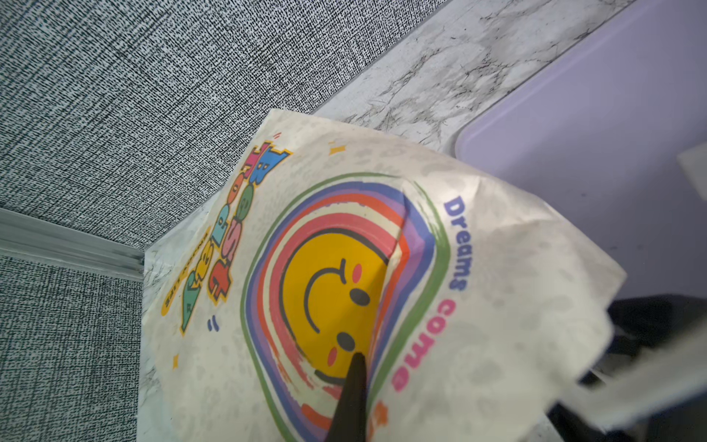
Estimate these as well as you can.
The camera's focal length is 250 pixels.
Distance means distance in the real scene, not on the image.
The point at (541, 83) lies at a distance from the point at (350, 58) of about eleven inches.
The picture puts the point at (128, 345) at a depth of sixteen inches.
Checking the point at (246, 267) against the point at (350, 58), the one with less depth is the point at (246, 267).
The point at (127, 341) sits sixteen inches from the camera.
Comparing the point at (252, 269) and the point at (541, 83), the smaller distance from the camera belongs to the point at (252, 269).
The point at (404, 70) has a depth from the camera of fourteen inches.
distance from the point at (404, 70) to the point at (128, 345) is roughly twenty-four inches
